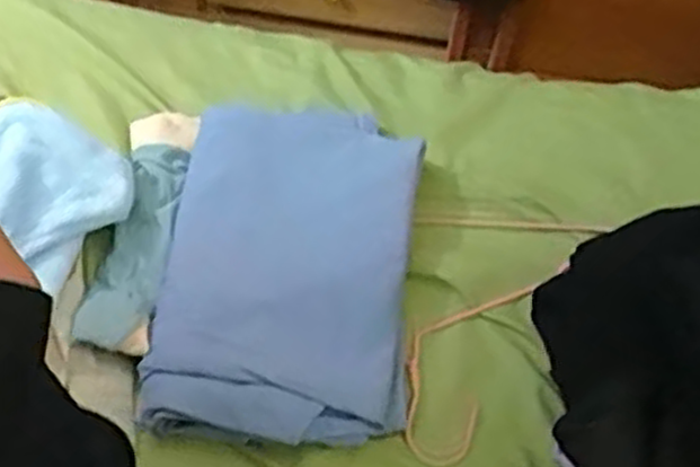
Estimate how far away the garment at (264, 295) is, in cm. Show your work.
Edge pixels: (281, 111), (281, 444)
Real size ≈ 23.5 cm
Size in the image = 444 - 111 = 333 px
Focal length ≈ 860 px
Depth = focal length * real size / size in the image = 860 * 23.5 / 333 = 60.7 cm
